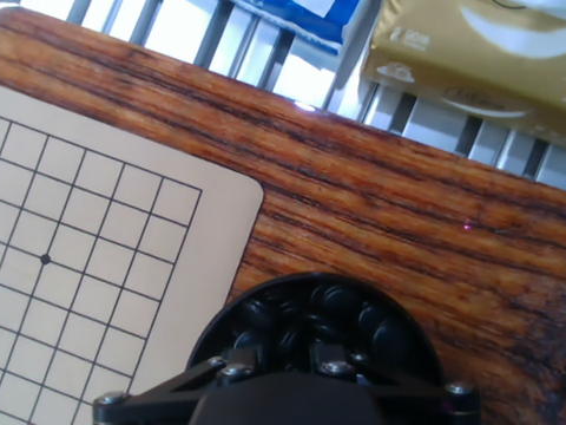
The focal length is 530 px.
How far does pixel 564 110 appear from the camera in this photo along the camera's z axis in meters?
0.251

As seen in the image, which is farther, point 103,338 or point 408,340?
point 103,338

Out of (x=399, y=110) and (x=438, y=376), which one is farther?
(x=399, y=110)

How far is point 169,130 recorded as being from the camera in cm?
31.0

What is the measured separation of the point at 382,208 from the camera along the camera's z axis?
0.993 feet

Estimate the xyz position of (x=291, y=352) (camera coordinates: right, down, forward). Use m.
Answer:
(0.004, 0.069, 0.262)

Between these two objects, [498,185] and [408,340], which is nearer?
[408,340]

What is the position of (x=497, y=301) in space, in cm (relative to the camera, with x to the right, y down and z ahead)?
(12.0, 5.0, 29.7)

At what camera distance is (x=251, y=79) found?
0.312 meters

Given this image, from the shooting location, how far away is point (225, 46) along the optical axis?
0.313m

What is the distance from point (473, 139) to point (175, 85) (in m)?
0.175

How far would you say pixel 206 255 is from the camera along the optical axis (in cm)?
30.7

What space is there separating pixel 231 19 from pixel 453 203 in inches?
6.58

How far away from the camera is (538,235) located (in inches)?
11.70

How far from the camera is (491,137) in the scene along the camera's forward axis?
0.303 m

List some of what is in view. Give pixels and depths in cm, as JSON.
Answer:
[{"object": "glossy black stones", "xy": [316, 309], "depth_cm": 26.2}]

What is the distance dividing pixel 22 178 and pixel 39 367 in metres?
0.108

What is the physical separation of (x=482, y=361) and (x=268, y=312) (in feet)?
0.424
